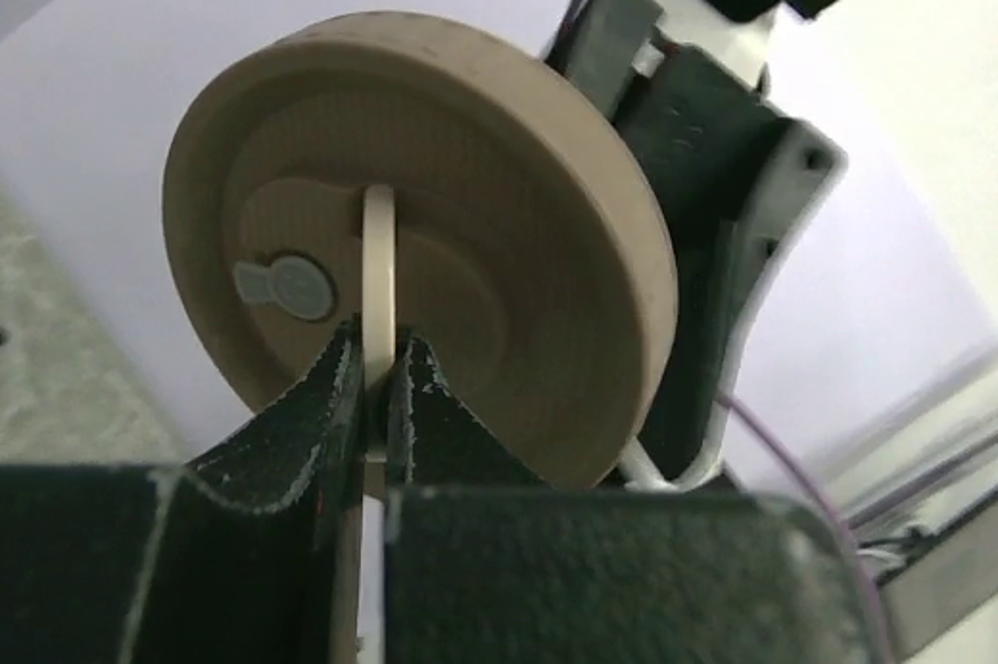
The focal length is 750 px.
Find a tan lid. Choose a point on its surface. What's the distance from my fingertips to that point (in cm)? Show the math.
Where the fingertips would meet: pixel (385, 340), depth ≈ 14.9 cm
Tan lid: pixel (536, 263), depth ≈ 14.3 cm
Forward = object depth − fingertip depth = 14.3 − 14.9 = -0.6 cm
Right of the fingertips ≈ 2.9 cm
Down from the fingertips ≈ -1.5 cm
Total distance = √(forward² + right² + down²) = √((-0.6)² + 2.9² + (-1.5)²) = 3.3 cm
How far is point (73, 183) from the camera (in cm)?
89.0
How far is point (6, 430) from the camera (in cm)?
62.4
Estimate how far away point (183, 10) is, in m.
0.863
